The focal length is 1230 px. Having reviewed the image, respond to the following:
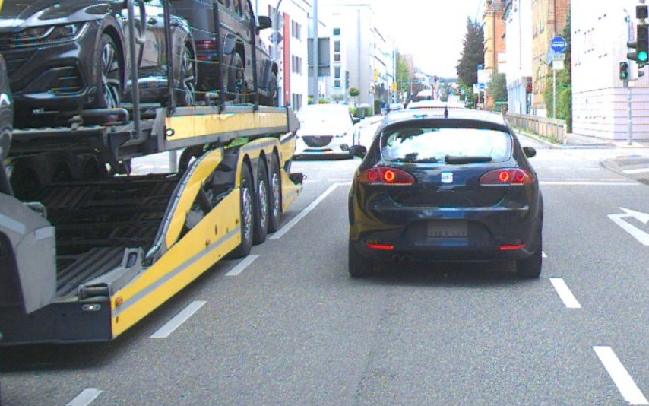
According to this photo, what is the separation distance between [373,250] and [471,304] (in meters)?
1.11

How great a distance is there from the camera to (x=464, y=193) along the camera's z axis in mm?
10061

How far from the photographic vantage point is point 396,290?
10.1 metres

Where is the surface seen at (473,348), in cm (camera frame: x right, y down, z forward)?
(94, 87, 775)

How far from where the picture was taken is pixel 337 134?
33.1 metres

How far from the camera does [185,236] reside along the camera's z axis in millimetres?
9768

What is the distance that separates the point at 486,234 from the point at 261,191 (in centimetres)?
466

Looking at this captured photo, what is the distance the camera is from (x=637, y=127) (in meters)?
41.7

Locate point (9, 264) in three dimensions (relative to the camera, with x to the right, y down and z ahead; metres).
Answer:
(-1.45, 0.27, 6.01)

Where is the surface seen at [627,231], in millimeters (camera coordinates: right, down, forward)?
(3648, 349, 14598)

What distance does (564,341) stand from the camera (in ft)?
26.3

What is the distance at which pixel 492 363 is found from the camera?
740cm

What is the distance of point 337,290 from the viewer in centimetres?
1026

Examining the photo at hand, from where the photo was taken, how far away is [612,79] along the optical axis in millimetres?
42084

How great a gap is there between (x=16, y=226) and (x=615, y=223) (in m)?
10.7
